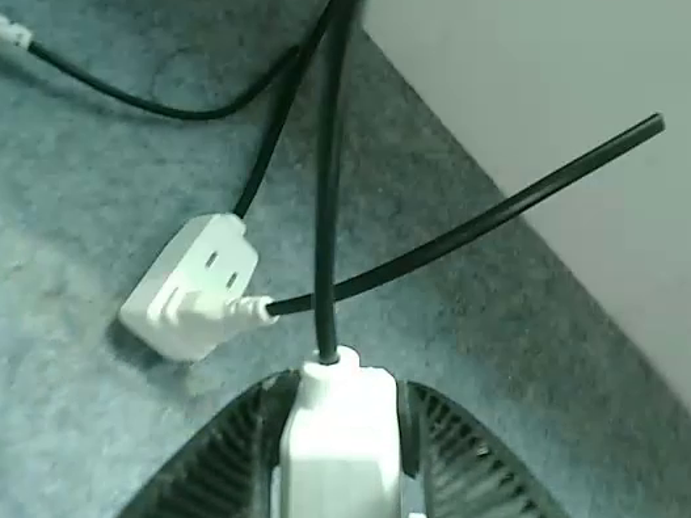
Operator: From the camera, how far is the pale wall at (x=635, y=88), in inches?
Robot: 10.9 inches
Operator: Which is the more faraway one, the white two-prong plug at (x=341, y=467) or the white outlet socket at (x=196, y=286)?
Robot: The white outlet socket
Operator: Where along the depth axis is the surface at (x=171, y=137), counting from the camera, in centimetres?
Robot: 27.1 centimetres
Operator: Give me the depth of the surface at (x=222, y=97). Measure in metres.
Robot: 0.290 metres
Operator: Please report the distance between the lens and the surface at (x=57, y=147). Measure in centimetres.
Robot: 24.4 centimetres
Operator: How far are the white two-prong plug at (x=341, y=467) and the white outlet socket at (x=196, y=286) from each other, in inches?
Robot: 6.0 inches
